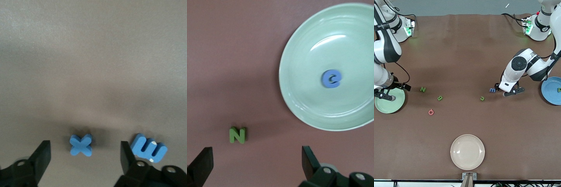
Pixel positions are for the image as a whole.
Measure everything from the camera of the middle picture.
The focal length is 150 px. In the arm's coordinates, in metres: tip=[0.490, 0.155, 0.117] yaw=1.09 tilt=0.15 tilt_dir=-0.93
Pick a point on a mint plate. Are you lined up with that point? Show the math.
Mint plate: at (297, 93)
Spot straight below the gripper: (265, 109)
Error right in the image ≈ 0.059 m
Error up in the image ≈ 0.032 m
Image right, in the arm's axes = (cos(yaw), sin(yaw)) = (cos(1.09), sin(1.09)) = (0.462, 0.887)
Image up, in the arm's axes = (-sin(yaw), cos(yaw)) = (-0.887, 0.462)
Move = error right · image right + error up · image up = 0.059 · (0.462, 0.887) + 0.032 · (-0.887, 0.462) = (-0.001, 0.067) m
Goal = tip + move = (0.490, 0.155) + (-0.001, 0.067) = (0.489, 0.222) m
Distance to move = √((-0.001)² + 0.067²) = 0.067 m
Lined up (within 0.02 m)? 0.067 ≥ 0.02, so no
